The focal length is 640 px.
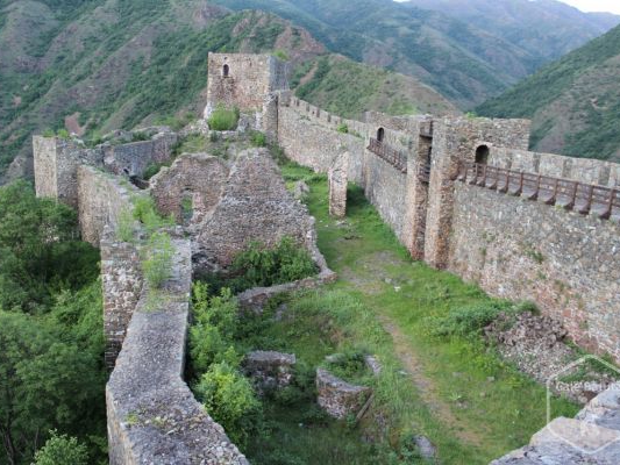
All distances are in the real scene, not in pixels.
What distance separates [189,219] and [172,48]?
2533 inches

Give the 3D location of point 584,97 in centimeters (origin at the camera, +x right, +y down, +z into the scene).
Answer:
(2564, -1266, 6010)

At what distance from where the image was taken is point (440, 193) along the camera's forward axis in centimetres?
1625

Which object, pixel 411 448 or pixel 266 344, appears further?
pixel 266 344

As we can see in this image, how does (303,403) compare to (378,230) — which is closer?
(303,403)

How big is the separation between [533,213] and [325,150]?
1724 cm

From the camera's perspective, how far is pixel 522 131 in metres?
16.0

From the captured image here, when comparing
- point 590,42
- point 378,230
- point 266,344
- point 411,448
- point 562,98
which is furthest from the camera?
point 590,42

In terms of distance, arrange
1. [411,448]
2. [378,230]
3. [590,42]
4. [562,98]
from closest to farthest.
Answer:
1. [411,448]
2. [378,230]
3. [562,98]
4. [590,42]

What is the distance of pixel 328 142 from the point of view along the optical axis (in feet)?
96.5

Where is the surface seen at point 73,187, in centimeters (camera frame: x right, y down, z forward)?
(-777, -147, 2076)

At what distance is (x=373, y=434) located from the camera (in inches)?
401

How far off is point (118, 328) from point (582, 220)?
8.36m

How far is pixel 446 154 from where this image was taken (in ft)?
52.0

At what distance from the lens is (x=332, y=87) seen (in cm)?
6582

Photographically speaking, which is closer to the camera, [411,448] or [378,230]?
[411,448]

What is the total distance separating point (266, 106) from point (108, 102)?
45.2m

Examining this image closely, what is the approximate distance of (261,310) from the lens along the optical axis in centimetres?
1434

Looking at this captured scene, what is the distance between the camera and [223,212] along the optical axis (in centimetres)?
1549

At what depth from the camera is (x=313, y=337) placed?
43.7ft

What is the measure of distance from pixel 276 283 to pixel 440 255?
14.5ft

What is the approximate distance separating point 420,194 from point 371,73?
164ft

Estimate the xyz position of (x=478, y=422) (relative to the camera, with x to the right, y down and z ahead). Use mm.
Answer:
(2670, 3013, 10150)
